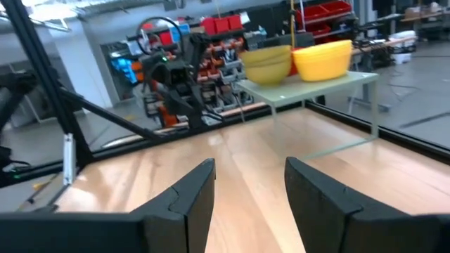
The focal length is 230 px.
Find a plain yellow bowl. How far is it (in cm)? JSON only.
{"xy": [258, 55], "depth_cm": 48.4}
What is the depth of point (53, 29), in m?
4.250
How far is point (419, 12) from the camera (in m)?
4.484
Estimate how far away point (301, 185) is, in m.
0.086
